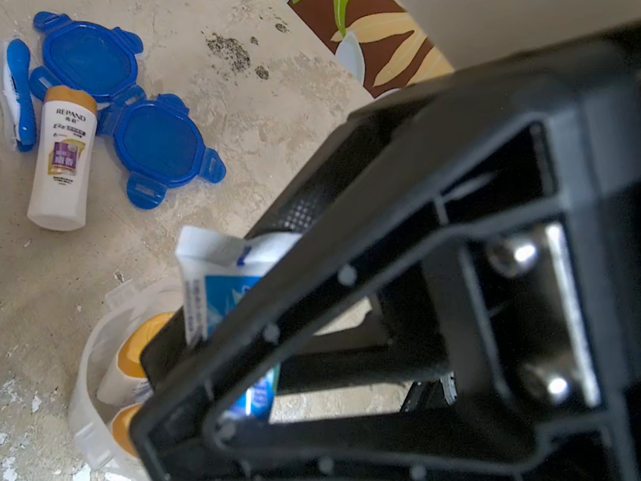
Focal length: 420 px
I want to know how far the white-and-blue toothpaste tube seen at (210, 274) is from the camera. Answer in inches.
I'd say 3.2 in.

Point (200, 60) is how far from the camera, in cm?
Around 44.8 cm.

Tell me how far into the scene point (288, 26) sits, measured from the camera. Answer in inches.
The depth is 22.2 in.

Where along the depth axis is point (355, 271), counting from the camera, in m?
The depth is 0.067 m.

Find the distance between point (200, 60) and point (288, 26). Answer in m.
The distance is about 0.167 m.

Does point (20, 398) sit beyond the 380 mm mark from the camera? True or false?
False

